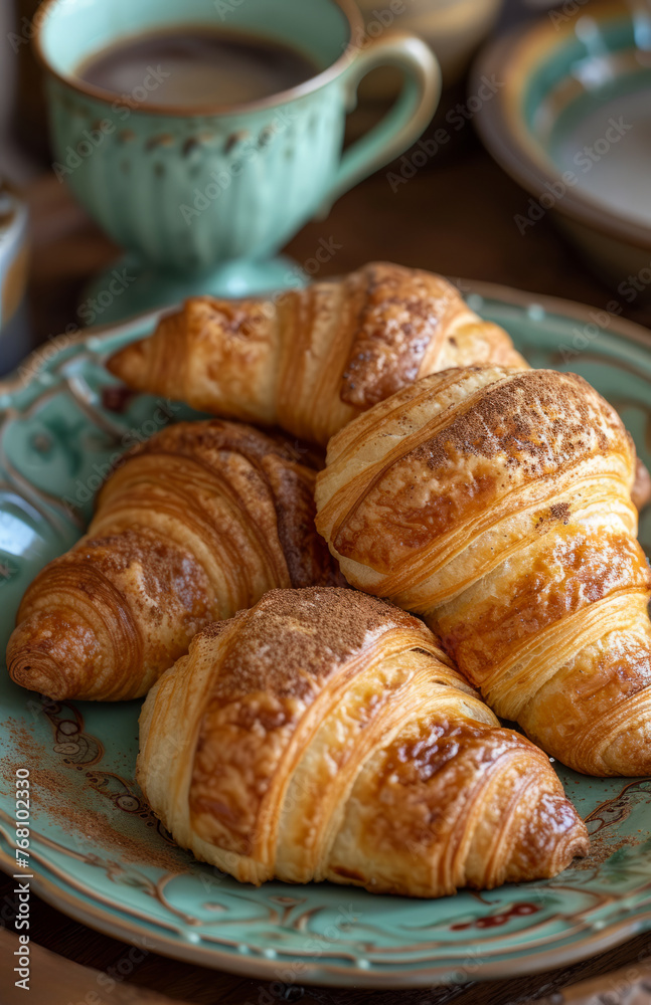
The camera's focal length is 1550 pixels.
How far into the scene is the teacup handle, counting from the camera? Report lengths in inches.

20.2

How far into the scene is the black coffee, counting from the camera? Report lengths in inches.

19.9

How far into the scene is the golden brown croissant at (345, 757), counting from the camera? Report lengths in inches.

13.4

